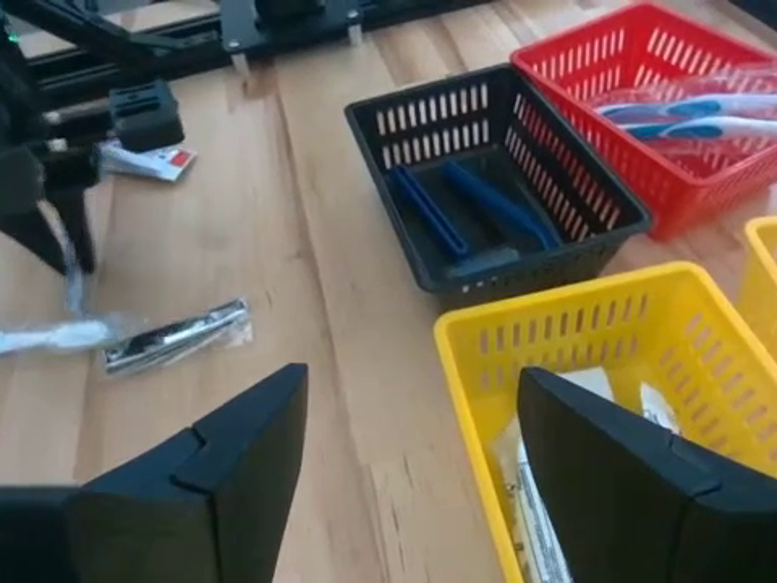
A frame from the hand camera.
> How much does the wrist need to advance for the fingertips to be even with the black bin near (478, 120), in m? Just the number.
0.265
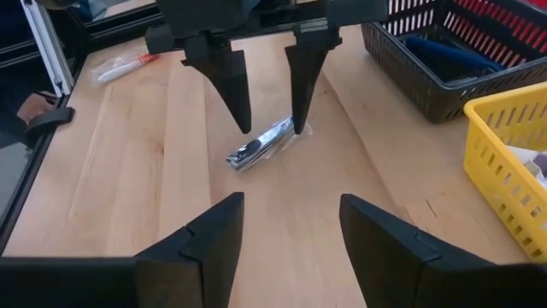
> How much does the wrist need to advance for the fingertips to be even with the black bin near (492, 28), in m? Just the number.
0.180
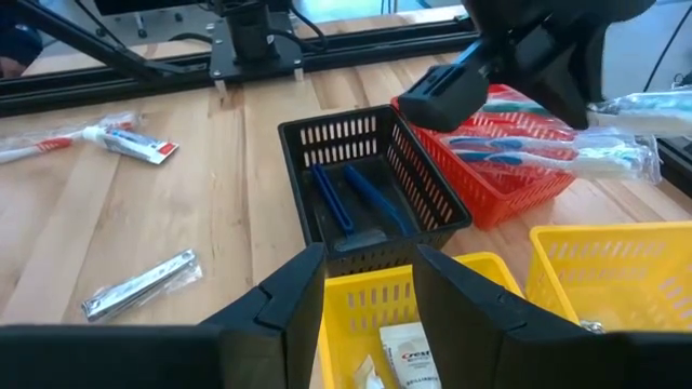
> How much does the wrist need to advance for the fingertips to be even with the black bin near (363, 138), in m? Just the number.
0.245
